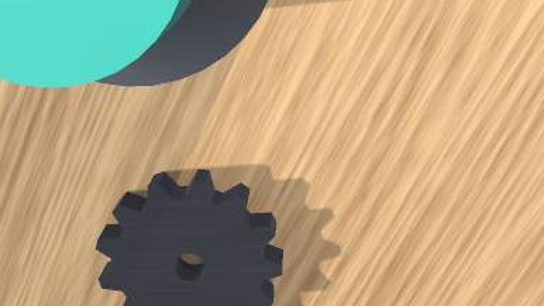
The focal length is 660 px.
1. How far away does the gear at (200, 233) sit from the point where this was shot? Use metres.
~0.187 metres.
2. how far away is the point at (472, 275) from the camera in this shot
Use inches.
~7.9 inches.
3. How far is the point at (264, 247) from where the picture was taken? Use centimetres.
~19.5 centimetres.
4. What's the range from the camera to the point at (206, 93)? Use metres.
~0.184 metres.
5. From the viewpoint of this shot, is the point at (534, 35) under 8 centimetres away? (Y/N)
N.
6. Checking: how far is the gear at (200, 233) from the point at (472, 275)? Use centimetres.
~8.4 centimetres.
